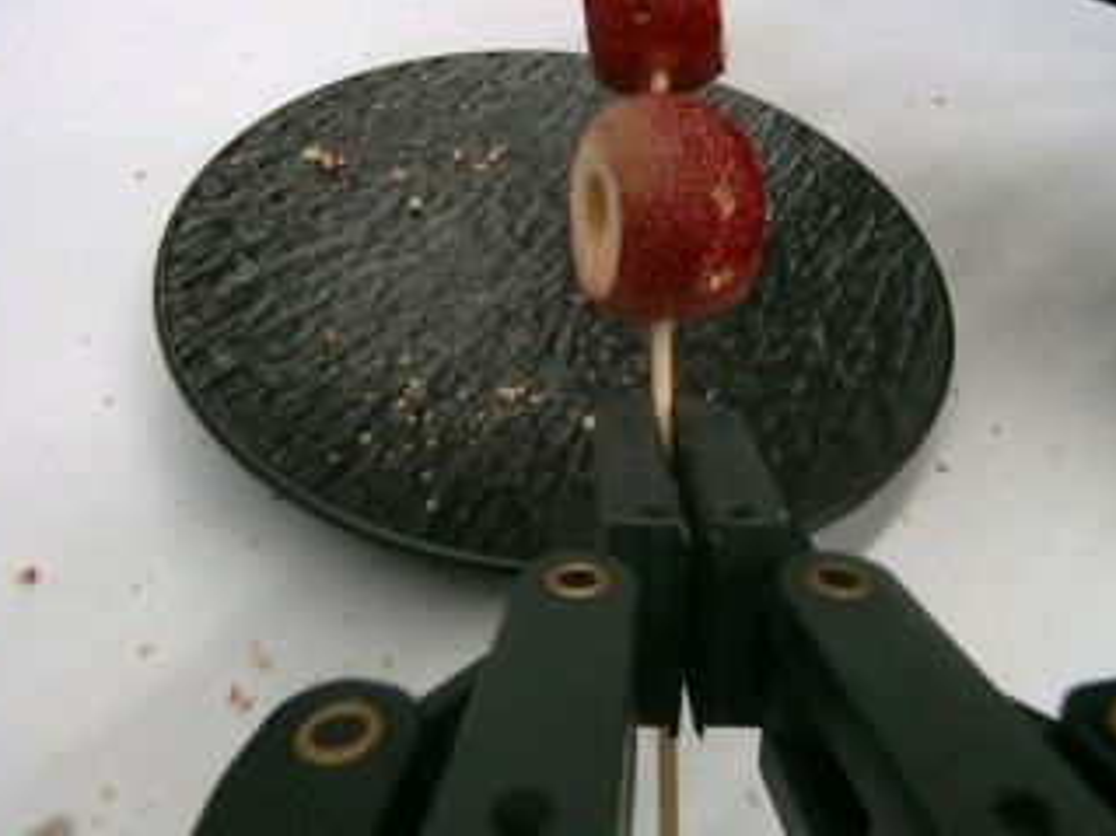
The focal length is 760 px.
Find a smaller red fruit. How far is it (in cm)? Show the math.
Position in the image: (666, 169)
Edges: (668, 96), (668, 316)
Size in the image = 316 - 96 = 220 px
Actual size ≈ 2.4 cm
Depth = focal length × actual size / size in the image = 760 × 2.4 / 220 = 8.3 cm
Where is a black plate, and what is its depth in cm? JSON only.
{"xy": [397, 362], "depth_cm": 18.7}
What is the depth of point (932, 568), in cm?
17.7
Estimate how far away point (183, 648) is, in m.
0.150
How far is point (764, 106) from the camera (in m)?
0.263
